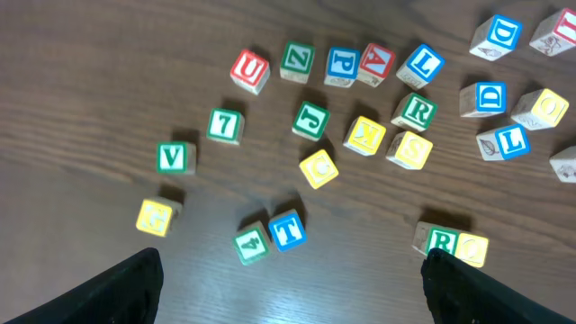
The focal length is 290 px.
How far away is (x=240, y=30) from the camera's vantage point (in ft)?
1.06

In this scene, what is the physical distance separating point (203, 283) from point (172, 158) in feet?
0.46

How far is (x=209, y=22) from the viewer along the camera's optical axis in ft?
1.07

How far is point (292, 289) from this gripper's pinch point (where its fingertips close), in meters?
0.24

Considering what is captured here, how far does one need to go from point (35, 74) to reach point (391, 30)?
0.40 meters

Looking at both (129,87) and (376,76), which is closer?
(376,76)

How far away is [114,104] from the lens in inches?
12.68

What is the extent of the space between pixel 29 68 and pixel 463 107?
1.578ft

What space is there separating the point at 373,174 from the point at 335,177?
4.2cm

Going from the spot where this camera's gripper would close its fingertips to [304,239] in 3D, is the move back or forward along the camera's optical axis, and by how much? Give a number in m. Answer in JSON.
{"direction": "forward", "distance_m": 0.193}

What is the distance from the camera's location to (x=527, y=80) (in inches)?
12.74

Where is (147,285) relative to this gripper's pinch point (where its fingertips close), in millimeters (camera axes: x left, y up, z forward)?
(42, -4, -8)

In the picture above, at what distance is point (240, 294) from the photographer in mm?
317

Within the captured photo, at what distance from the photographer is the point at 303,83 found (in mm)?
323

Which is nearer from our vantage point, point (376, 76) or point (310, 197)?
point (376, 76)

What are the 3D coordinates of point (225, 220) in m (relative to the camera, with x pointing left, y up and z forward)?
(0.070, -0.064, 0.319)

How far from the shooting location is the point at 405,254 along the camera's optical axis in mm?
318

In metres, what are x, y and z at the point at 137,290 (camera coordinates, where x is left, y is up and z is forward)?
(0.044, -0.037, 0.083)

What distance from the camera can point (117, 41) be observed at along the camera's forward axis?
324 mm

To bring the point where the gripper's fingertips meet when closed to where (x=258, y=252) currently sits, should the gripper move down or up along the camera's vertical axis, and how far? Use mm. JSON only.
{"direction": "down", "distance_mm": 55}

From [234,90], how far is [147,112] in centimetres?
10.0

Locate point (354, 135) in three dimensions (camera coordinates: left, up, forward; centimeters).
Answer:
(-6.4, 2.7, 29.2)

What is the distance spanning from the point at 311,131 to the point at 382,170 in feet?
0.31

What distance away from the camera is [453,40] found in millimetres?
325
